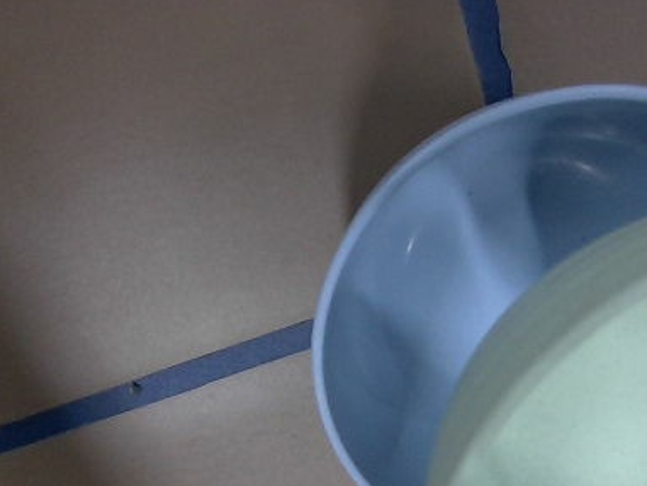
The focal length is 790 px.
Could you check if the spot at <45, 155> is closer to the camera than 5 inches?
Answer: no
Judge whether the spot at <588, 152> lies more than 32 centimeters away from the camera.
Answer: no
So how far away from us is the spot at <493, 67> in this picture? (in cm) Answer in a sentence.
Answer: From the viewpoint of this photo, the spot at <493, 67> is 22.3 centimeters away.
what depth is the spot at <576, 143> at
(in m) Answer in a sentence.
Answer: The spot at <576, 143> appears at a camera distance of 0.230 meters.
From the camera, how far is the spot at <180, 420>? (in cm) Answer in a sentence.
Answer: In camera coordinates, the spot at <180, 420> has a depth of 26.3 centimeters.
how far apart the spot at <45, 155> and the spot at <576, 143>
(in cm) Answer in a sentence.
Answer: The real-world distance between the spot at <45, 155> and the spot at <576, 143> is approximately 15.3 centimeters.
